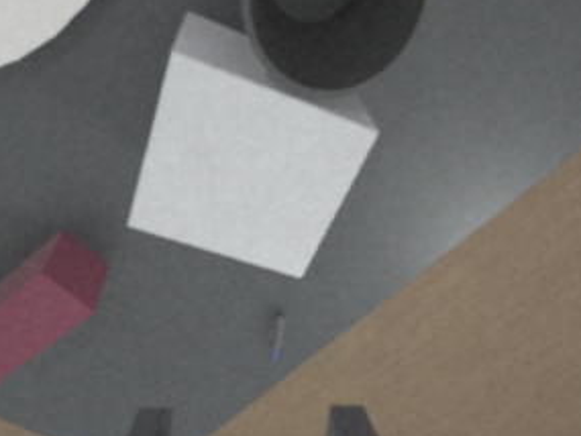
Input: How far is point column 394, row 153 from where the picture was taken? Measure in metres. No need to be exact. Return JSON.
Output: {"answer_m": 0.32}
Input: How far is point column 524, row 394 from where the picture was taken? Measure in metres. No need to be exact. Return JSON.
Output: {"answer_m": 1.63}
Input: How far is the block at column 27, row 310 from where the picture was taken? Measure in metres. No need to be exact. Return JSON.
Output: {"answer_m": 0.30}
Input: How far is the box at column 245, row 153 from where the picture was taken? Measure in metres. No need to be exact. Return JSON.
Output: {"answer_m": 0.23}
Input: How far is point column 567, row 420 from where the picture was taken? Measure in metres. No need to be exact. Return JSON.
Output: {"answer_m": 1.71}
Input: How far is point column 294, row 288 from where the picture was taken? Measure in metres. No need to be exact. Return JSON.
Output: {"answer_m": 0.37}
